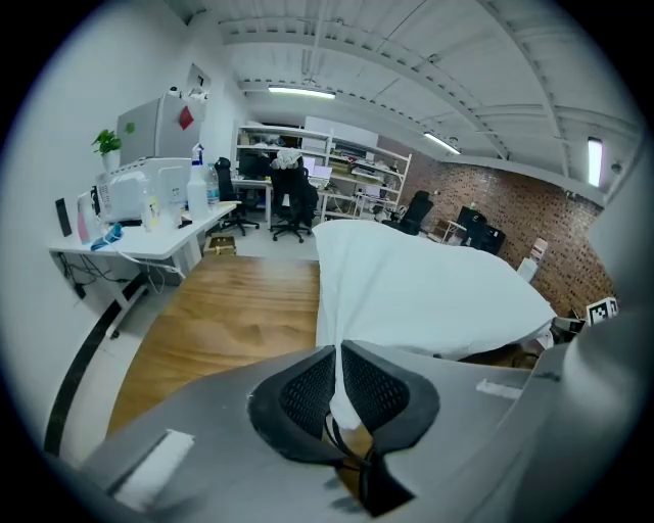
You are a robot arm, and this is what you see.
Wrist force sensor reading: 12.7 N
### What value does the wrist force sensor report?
12.7 N

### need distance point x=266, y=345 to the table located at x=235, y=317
~0.08 m

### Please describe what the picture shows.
The picture shows a wide-angle view of a workshop or office in which a gripper with black fingers holds a large white cloth over a wooden surface, with desks, office chairs, shelves and a brick wall in the background.

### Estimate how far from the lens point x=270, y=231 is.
~2.37 m

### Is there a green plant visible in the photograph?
Yes, a green plant is visible on the left side.

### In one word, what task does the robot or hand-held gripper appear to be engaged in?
Folding

